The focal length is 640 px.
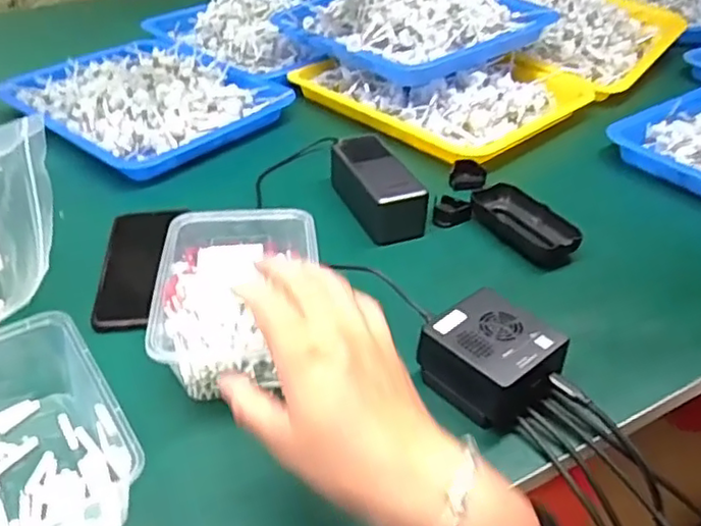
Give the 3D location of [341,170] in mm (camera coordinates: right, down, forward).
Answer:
(-10, -93, 657)

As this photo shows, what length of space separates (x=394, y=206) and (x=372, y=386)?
0.312 m

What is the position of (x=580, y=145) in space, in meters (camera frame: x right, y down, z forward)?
(0.253, -0.130, 0.735)

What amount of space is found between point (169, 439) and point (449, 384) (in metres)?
0.197

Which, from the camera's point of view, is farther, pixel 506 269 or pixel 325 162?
pixel 325 162

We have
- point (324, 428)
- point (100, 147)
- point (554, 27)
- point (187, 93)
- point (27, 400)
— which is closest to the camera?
point (324, 428)

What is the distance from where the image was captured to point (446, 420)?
0.461 m

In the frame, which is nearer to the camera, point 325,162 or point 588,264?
point 588,264

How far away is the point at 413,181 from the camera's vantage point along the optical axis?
616mm

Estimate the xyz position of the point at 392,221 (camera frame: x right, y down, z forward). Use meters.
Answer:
(0.038, -0.038, 0.600)

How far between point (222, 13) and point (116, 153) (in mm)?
377

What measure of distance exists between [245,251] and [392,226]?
0.161 metres

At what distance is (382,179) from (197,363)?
0.875 ft

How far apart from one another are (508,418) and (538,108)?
0.482 metres

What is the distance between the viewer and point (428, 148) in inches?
29.05

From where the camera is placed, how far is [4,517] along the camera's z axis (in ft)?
1.242

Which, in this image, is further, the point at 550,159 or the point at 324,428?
the point at 550,159

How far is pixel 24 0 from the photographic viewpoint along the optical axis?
1828 mm

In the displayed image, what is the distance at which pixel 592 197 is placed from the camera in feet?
2.179

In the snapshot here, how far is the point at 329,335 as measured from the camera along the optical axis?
319 mm

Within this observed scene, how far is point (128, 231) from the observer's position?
61.2 centimetres

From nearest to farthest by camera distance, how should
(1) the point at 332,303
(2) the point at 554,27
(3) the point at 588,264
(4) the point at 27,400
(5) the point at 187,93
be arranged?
(1) the point at 332,303, (4) the point at 27,400, (3) the point at 588,264, (5) the point at 187,93, (2) the point at 554,27

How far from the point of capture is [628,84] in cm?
86.9
